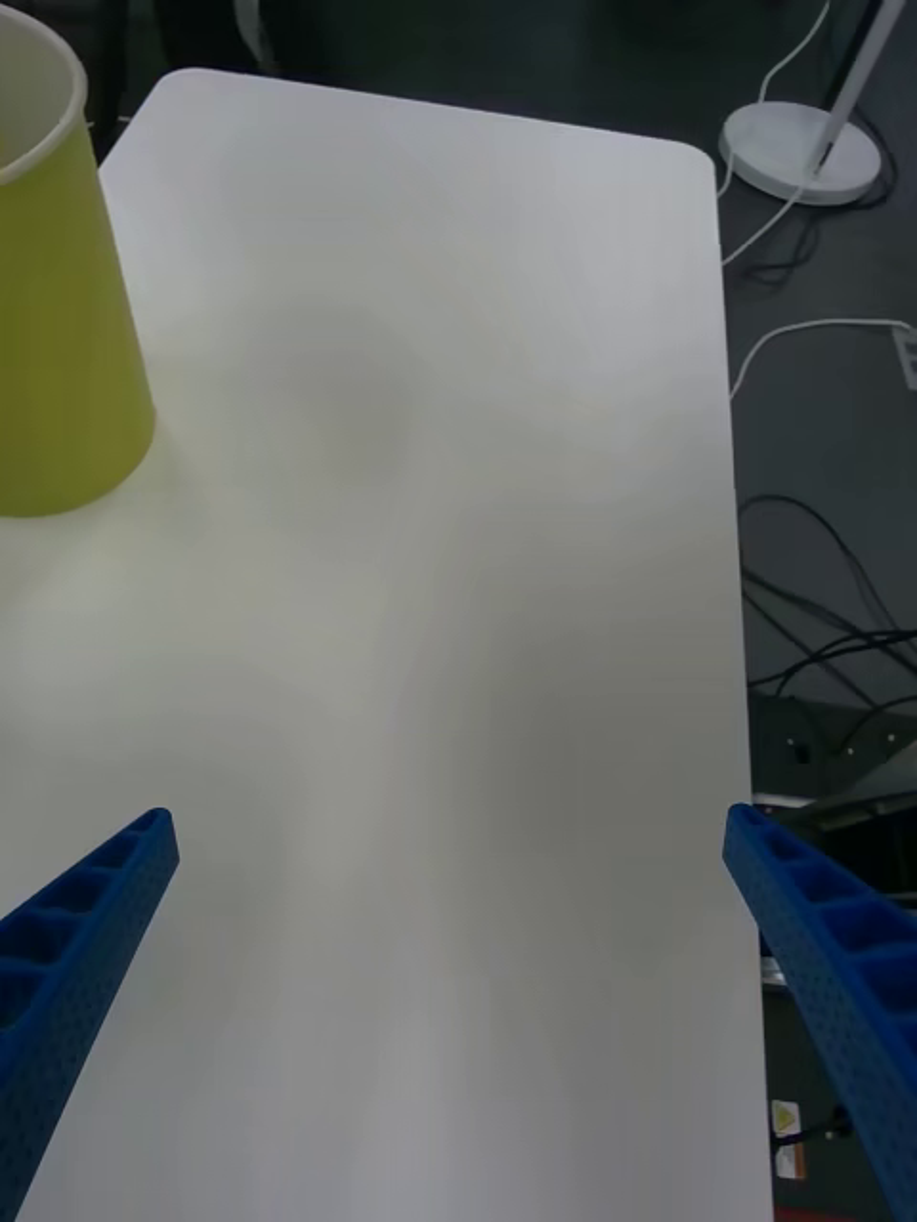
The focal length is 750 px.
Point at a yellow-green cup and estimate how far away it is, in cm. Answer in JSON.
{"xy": [75, 396], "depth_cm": 45.7}
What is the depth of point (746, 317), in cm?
188.5
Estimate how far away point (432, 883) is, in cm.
41.0
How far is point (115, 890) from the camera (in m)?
0.137
